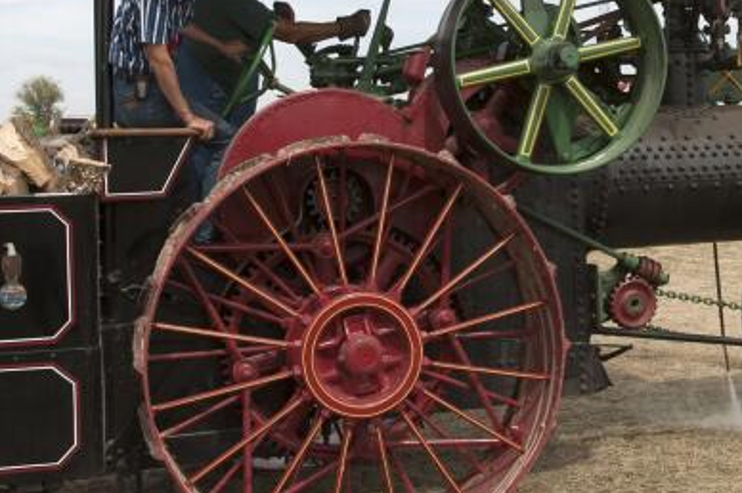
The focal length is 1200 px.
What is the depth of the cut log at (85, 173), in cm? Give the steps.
Edge pixels: (56, 167), (109, 167)
Physical size ≈ 18.6 cm
Size in the image = 109 − 56 = 53 px
Distance from the camera = focal length × physical size / size in the image = 1200 × 18.6 / 53 = 421.1 cm
